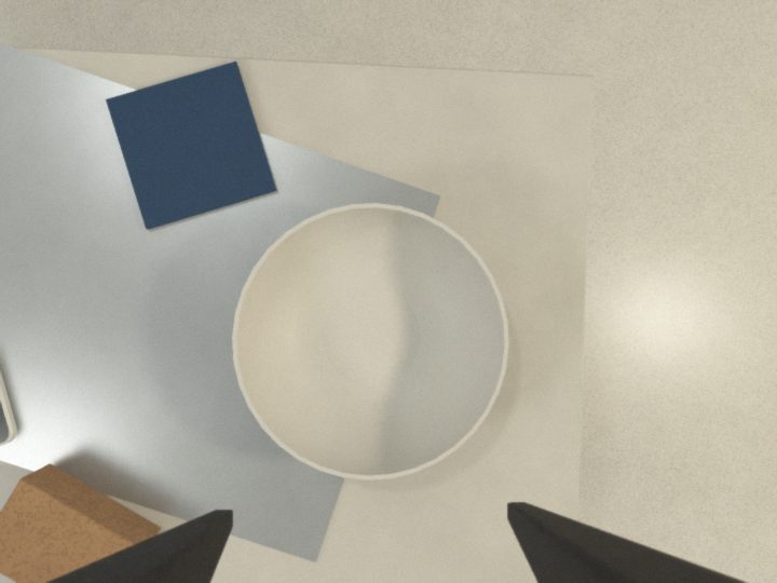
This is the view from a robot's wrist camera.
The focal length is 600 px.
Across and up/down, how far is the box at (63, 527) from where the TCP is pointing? Left 209 mm, then down 111 mm
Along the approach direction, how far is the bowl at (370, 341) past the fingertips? Approx. 324 mm
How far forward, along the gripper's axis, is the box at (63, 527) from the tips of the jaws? Approx. 290 mm
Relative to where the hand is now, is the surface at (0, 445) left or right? Left
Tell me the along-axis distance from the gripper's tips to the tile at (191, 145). Approx. 325 mm
